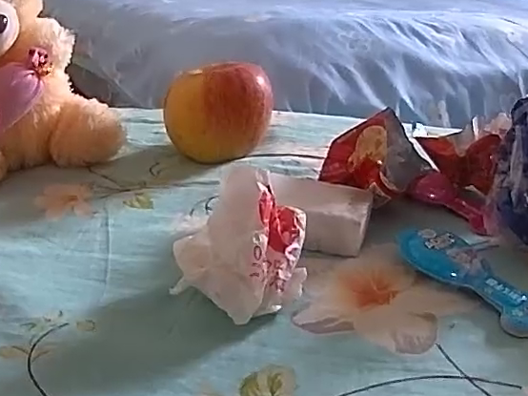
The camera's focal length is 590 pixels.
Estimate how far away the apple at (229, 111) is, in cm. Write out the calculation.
True size ≈ 9.0 cm
Edge pixels: (164, 121), (273, 105)
Size in pixels = sqrt((273 - 164)^2 + (121 - 105)^2) = 110 px
Distance from the camera = focal length * true size / size in pixels = 590 * 9.0 / 110 = 48.3 cm
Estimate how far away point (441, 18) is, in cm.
80.6
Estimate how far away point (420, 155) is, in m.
0.398
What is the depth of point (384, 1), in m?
1.279
